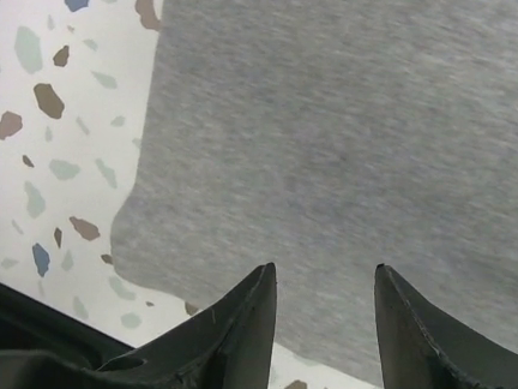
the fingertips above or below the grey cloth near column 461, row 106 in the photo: below
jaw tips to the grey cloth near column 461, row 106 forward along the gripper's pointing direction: 8.5cm
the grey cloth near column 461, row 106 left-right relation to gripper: right
